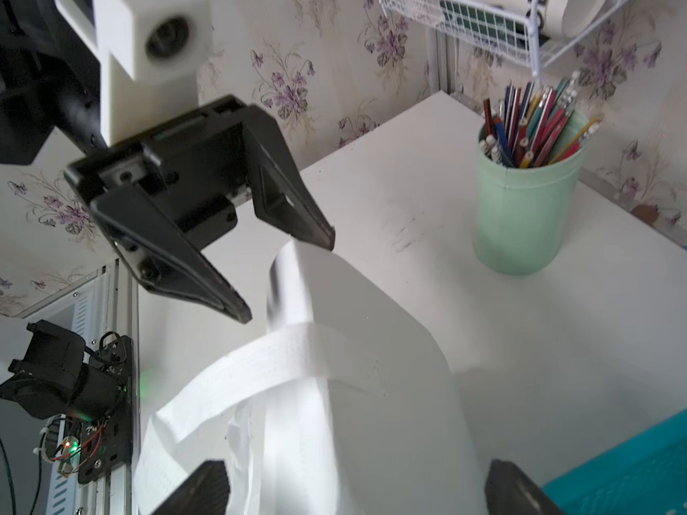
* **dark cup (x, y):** No dark cup in this image
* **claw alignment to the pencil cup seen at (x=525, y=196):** Right: 17.0 centimetres / up: 1.3 centimetres
